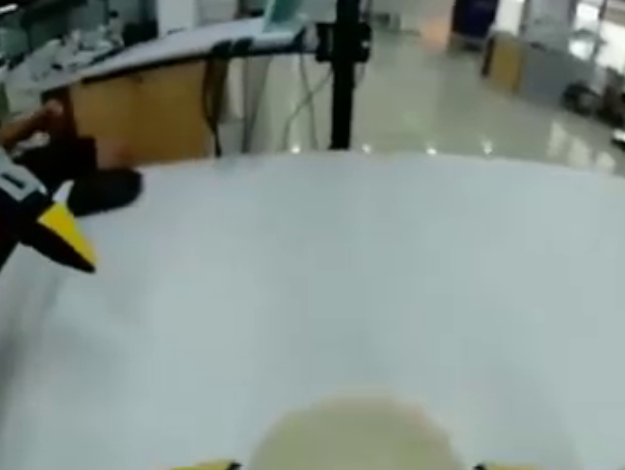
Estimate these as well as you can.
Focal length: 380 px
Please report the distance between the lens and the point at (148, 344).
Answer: roughly 23.1cm
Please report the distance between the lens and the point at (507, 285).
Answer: roughly 27.8cm
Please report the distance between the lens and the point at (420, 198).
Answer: roughly 38.4cm
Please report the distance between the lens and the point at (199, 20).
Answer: roughly 494.2cm
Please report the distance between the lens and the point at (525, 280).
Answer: roughly 28.4cm
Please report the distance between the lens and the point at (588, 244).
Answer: roughly 33.3cm
